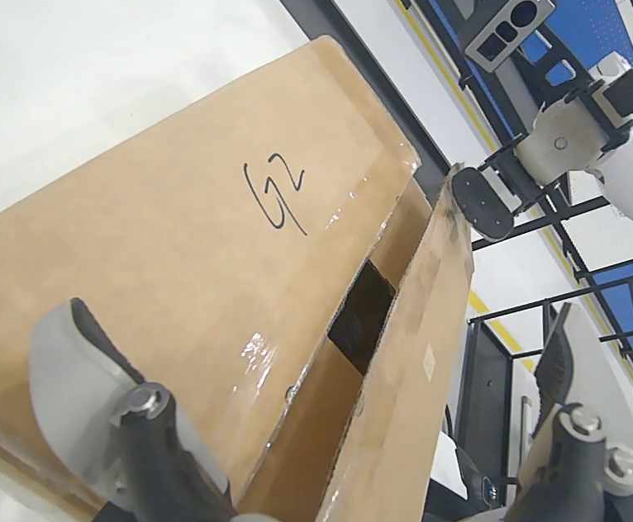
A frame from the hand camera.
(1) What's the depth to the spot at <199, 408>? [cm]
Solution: roughly 14.1 centimeters
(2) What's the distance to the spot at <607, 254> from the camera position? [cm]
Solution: roughly 312.3 centimeters
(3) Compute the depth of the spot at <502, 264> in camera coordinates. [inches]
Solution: roughly 93.2 inches
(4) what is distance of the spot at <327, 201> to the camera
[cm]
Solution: roughly 23.4 centimeters
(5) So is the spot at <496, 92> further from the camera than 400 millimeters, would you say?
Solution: yep
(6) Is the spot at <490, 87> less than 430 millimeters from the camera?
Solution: nope
